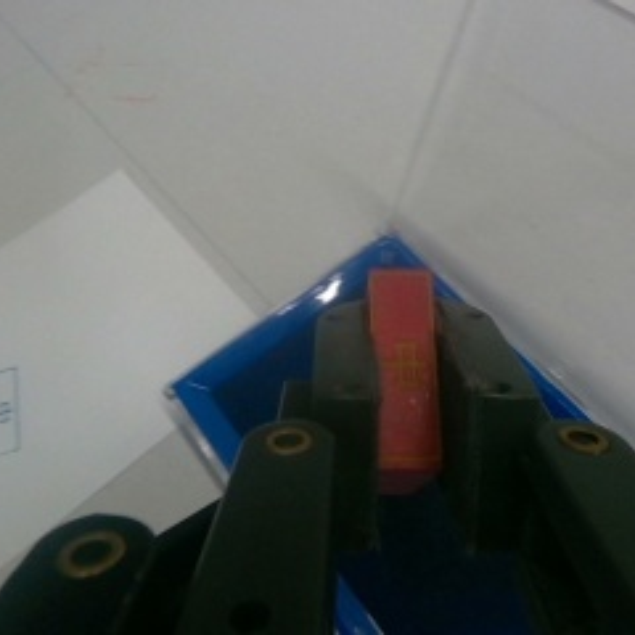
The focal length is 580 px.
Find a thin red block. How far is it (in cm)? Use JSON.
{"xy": [406, 379], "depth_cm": 9.3}
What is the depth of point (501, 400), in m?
0.075
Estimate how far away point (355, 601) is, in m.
0.134
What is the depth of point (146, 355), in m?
0.188
